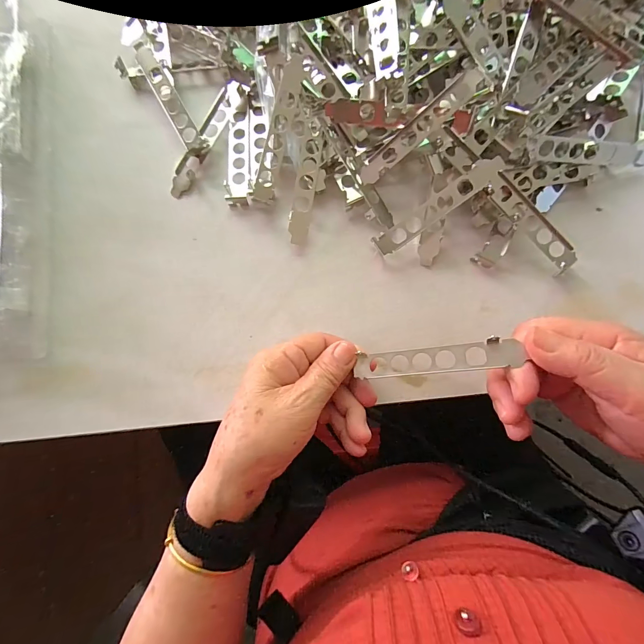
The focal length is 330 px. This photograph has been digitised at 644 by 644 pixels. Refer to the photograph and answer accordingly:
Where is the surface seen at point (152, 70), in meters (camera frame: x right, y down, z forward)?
(-0.157, -0.233, 0.306)

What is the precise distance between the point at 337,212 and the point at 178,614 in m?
0.324

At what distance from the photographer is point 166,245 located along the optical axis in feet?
0.998

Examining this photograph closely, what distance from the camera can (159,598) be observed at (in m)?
0.219

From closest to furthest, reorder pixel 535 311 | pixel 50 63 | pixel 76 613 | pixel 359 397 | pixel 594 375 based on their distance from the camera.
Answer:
pixel 594 375 → pixel 359 397 → pixel 535 311 → pixel 50 63 → pixel 76 613

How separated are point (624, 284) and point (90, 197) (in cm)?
49.0

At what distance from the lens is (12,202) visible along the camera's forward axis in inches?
11.68

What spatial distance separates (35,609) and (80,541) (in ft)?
0.288

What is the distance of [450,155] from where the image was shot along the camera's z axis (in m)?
0.273

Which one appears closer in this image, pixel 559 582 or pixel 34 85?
pixel 559 582

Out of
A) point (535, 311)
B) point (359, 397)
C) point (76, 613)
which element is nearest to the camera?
point (359, 397)

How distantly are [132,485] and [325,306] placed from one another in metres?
0.611

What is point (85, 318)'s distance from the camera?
29.6 cm

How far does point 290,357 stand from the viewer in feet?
0.770

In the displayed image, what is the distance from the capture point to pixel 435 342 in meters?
0.287

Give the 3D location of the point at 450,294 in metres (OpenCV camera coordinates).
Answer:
(0.115, -0.025, 0.295)

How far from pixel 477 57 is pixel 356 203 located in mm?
148

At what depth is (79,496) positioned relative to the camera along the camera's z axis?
1.797 feet

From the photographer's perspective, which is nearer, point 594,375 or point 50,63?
point 594,375

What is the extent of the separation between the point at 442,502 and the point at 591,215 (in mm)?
306

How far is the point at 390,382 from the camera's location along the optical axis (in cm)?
29.0

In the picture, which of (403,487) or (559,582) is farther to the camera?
(403,487)

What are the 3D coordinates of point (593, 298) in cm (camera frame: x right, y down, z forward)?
(23.9, -2.1, 29.0)
